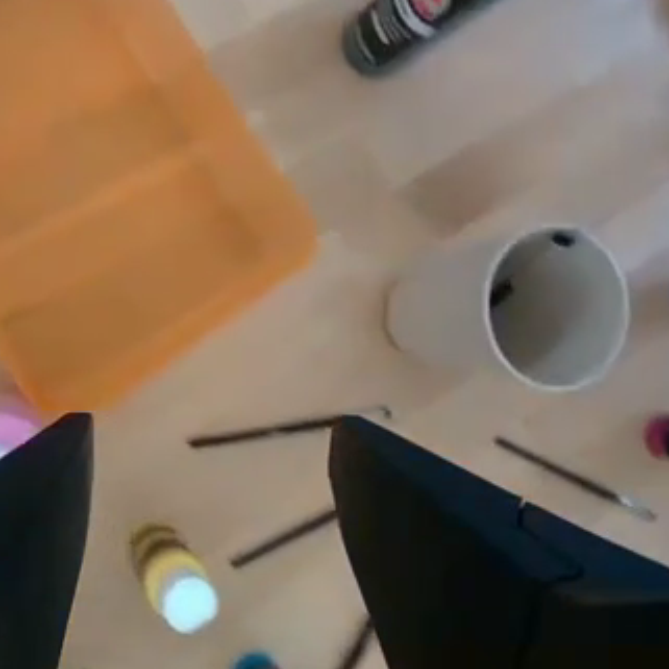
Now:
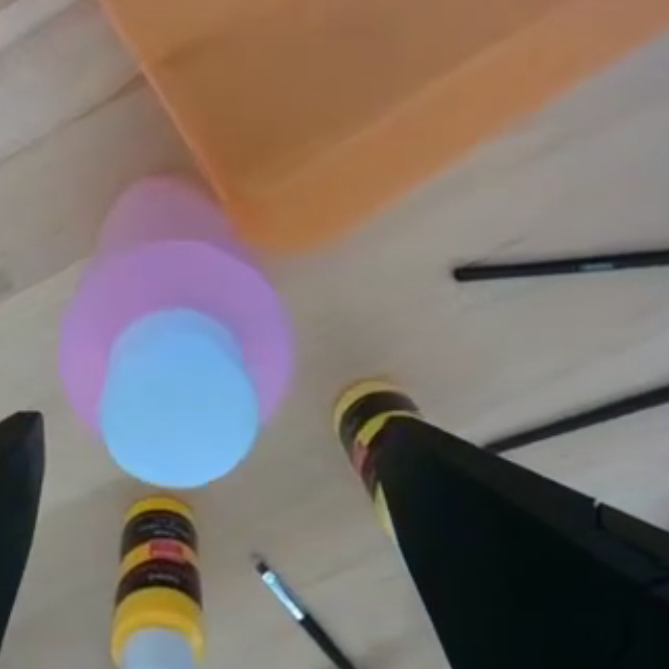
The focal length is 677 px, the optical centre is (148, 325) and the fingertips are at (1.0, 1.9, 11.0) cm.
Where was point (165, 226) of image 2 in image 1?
[3, 419]
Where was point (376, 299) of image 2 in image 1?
[146, 465]
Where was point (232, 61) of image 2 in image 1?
[37, 322]
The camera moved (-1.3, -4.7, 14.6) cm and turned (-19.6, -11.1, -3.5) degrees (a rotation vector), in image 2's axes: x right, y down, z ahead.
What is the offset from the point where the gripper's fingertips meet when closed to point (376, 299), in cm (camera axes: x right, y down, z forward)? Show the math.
In image 1: (146, 465)
Lens distortion: small
Corrected for the turn = (146, 465) rotated by (19.6, 11.1, 3.5) degrees = (278, 234)
Parallax in x = 278 − 376 = -98 px
Pixels from centre = 278 − 148 = 130 px
Depth = (focal length × move right − pixels from centre × move ahead) / parallax = (677 × (-1.3) − 130 × 14.6) / (-98) = (-880.1 − 1898) / (-98) = -2778.1 / (-98) = 28.3 cm
Right of the camera = (x − centre x) × depth / focal length = (376 − 148) × 28.3 / 677 = 9.5 cm
Down from the camera = (y − centre y) × depth / focal length = (299 − 325) × 28.3 / 677 = -1.1 cm
Offset = (right, down, depth) − fingertips = (9.5, -1.1, 28.3) − (1.0, 1.9, 11.0) = (8.5, -3.0, 17.3) cm
Between the fingers? no
